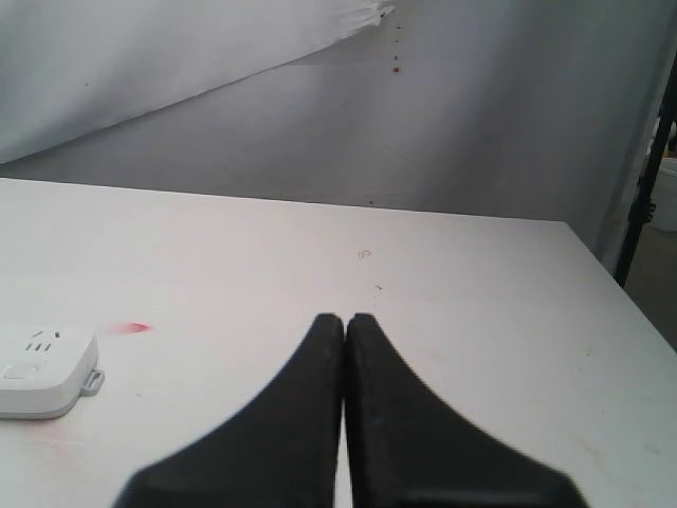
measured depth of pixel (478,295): 531 millimetres
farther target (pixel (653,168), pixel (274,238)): pixel (653,168)
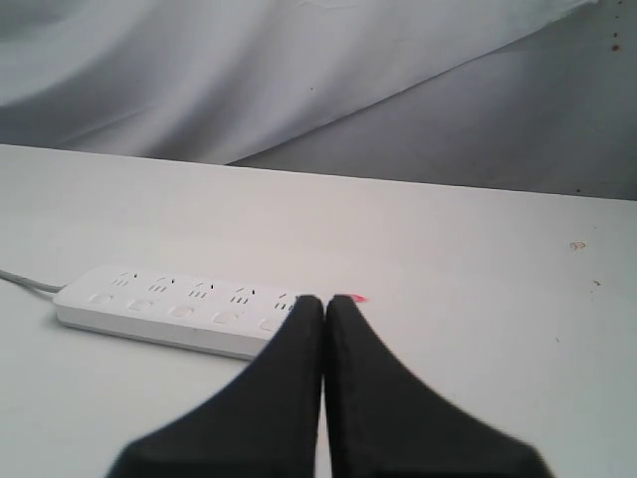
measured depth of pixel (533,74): 784 millimetres
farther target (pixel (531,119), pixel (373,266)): pixel (531,119)
